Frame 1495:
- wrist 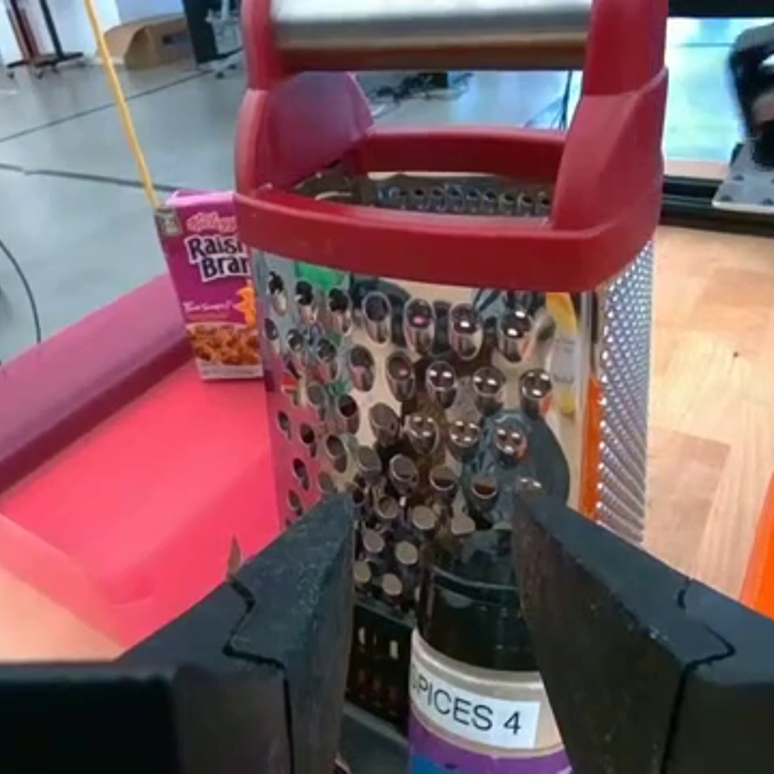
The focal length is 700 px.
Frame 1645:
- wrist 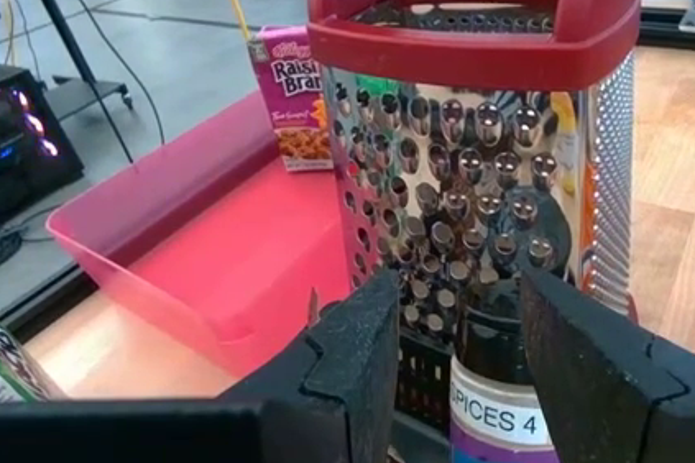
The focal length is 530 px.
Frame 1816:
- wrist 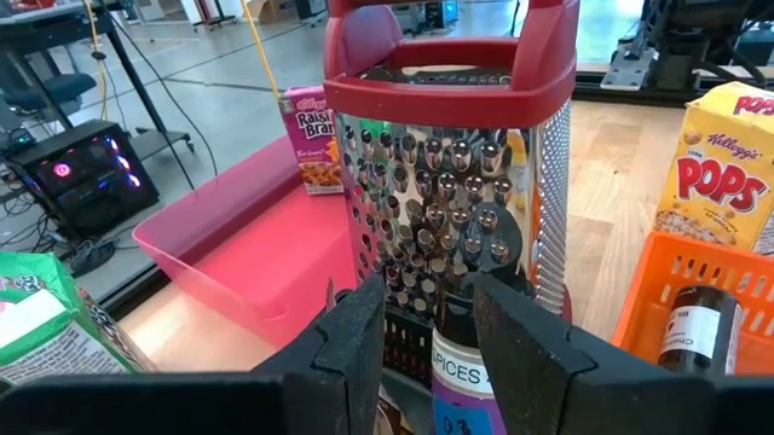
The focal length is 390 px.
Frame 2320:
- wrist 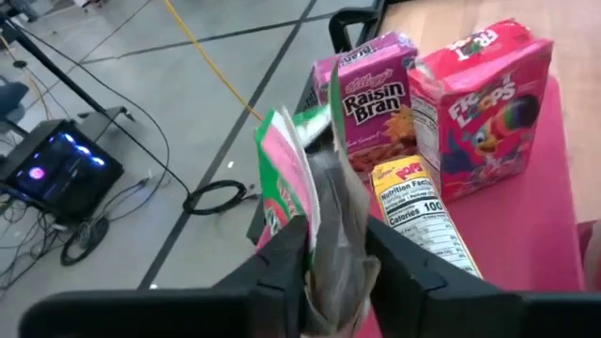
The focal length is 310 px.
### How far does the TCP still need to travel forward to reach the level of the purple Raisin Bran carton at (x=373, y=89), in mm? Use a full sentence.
The fingertips would draw even with the purple Raisin Bran carton at (x=373, y=89) after a forward move of 134 millimeters.

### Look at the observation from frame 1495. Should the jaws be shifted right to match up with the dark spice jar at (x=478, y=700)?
Yes.

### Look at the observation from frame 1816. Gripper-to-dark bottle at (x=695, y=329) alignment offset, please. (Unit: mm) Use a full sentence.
The end effector points straight at the dark bottle at (x=695, y=329) after shifting 162 millimeters to the right and 77 millimeters down.

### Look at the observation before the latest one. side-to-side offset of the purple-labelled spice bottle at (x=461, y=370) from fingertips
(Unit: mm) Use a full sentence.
The left/right gap between the gripper fingers and the purple-labelled spice bottle at (x=461, y=370) measures 20 millimeters to the right.

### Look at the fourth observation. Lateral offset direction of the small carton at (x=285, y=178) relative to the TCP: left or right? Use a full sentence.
To line up with the small carton at (x=285, y=178), the gripper must shift left.

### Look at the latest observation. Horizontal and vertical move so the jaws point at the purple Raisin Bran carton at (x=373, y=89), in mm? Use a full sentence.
The sideways and vertical offset from the gripper's axis to the purple Raisin Bran carton at (x=373, y=89) is 41 millimeters to the right and 36 millimeters up.

